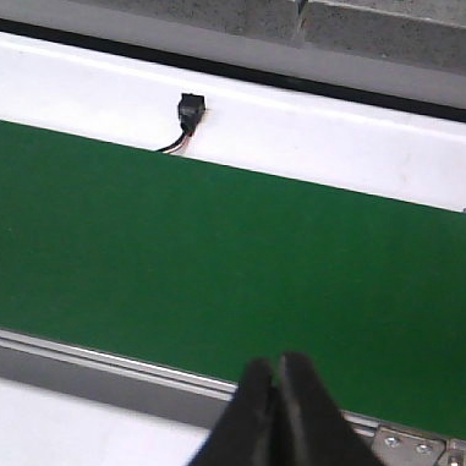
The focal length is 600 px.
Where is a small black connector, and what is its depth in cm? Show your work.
Position in the image: (192, 103)
Endpoints: (191, 94), (191, 135)
Size in the image = 135 − 94 = 41 px
Physical size ≈ 3.5 cm
Depth = focal length × physical size ÷ size in the image = 600 × 3.5 ÷ 41 = 51.2 cm
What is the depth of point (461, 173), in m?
0.485
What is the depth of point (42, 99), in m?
0.517
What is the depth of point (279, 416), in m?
0.090
